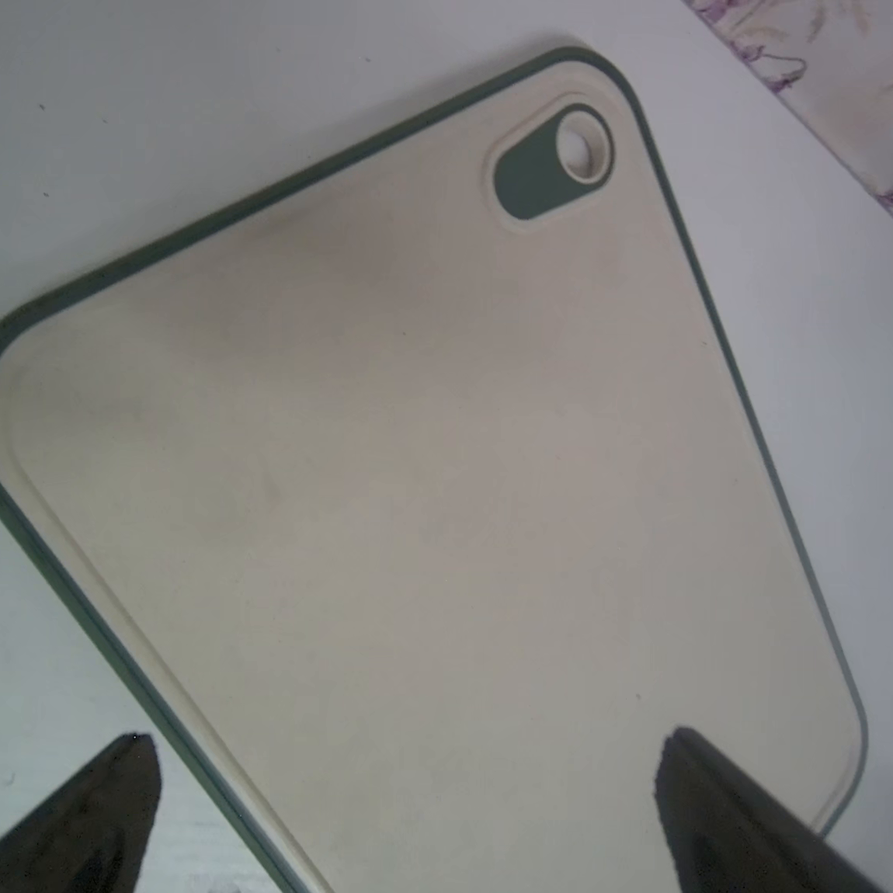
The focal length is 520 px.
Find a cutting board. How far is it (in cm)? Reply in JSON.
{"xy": [364, 451], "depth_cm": 19.5}
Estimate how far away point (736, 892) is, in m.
0.077
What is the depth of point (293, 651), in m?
0.185
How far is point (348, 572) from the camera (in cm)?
19.2
